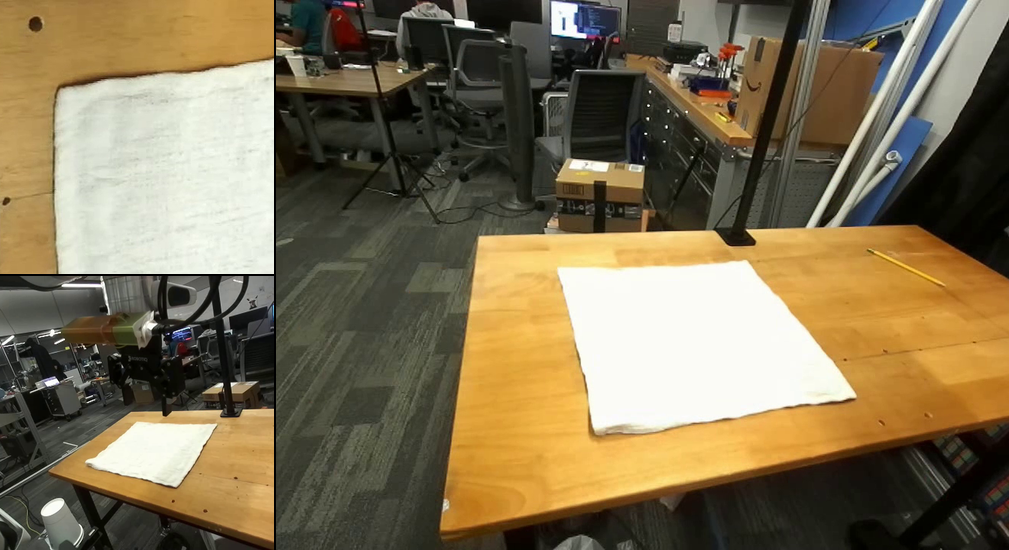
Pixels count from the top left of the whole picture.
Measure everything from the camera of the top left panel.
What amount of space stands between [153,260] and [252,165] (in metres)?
0.10

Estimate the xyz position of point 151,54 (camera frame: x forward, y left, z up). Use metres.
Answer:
(0.444, -0.009, 0.053)

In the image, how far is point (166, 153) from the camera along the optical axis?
47.7cm

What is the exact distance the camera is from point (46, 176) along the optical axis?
45.6 cm

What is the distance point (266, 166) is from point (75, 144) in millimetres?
145

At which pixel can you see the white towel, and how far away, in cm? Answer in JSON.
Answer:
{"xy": [254, 157], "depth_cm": 50.4}

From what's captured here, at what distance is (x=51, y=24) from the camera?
0.41 m

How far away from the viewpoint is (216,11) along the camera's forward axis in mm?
447

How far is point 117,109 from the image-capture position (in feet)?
1.47

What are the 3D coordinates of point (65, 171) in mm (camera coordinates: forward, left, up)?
(456, 48, -23)

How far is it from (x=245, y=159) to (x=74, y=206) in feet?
0.41

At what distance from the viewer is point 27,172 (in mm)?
450

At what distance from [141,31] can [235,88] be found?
0.08 meters

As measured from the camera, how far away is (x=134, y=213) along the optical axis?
48.9 cm

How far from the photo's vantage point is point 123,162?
1.536 ft
